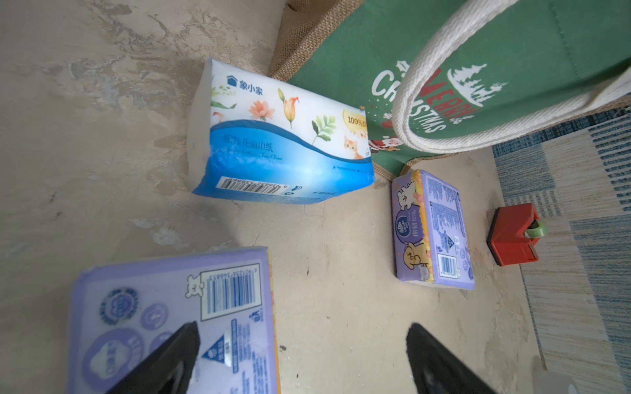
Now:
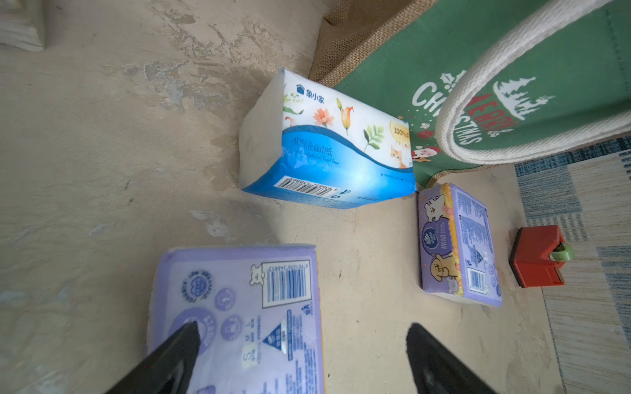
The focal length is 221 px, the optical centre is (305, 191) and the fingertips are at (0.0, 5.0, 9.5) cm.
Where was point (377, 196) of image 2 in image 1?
[334, 190]
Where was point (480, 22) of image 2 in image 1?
[426, 6]
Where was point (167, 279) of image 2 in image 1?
[82, 302]
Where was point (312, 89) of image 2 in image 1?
[247, 80]
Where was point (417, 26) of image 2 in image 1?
[366, 10]
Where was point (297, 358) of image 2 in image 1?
[244, 369]
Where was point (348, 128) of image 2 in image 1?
[292, 120]
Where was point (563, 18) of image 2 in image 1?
[501, 1]
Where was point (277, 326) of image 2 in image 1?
[219, 338]
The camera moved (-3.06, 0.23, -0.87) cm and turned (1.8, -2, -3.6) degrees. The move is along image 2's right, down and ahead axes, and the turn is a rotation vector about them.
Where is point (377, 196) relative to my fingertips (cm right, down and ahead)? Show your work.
In image 1: (334, 190)
Lens distortion: small
With the camera's turn undone = (334, 190) rotated by (-1.8, 2, 3.6) degrees = (342, 199)
Parallax in x = 342 - 377 = -35 px
Pixels from centre = 342 - 305 = 37 px
Depth = (focal length * move right - pixels from centre * move ahead) / parallax = (221 * (-3.06) - 37 * (-0.87)) / (-35) = (-676.26 - (-32.19)) / (-35) = -644.07 / (-35) = 18.4 cm
Right of the camera = (x - centre x) * depth / focal length = (377 - 305) * 18.4 / 221 = 6.0 cm
Down from the camera = (y - centre y) * depth / focal length = (196 - 191) * 18.4 / 221 = 0.4 cm
Offset = (right, down, depth) - fingertips = (6.0, 0.4, 18.4) - (0.0, 5.0, 9.5) = (6.0, -4.6, 8.9) cm
Between the fingers? no
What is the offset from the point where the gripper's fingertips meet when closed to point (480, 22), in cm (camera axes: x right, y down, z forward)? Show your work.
In image 1: (426, 6)
Lens distortion: small
With the camera's turn undone = (426, 6) rotated by (-1.8, 2, 3.6) degrees = (444, 22)
Parallax in x = 444 - 480 = -36 px
Pixels from centre = 444 - 305 = 139 px
Depth = (focal length * move right - pixels from centre * move ahead) / parallax = (221 * (-3.06) - 139 * (-0.87)) / (-36) = (-676.26 - (-120.93)) / (-36) = -555.33 / (-36) = 15.4 cm
Right of the camera ~ 12.3 cm
Down from the camera ~ -11.1 cm
Offset = (right, down, depth) - fingertips = (12.3, -11.1, 15.4) - (0.0, 5.0, 9.5) = (12.3, -16.1, 5.9) cm
Between the fingers? no
